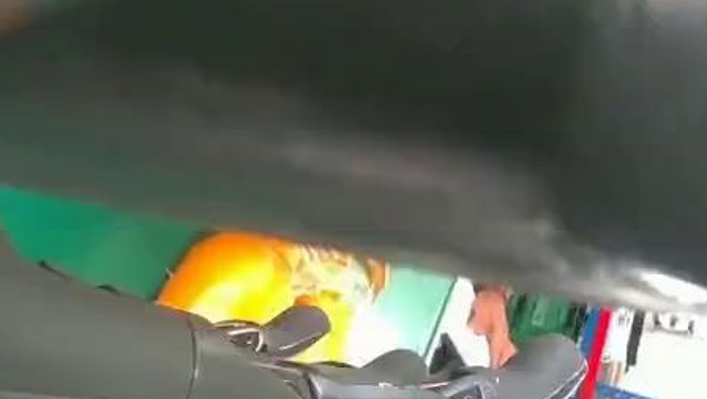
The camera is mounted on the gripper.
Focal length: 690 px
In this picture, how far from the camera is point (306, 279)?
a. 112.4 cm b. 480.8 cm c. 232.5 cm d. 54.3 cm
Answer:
d
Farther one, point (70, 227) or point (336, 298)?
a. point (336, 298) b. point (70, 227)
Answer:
a
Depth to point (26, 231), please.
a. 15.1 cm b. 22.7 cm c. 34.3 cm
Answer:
c
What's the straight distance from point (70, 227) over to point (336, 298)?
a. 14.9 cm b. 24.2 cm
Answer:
b
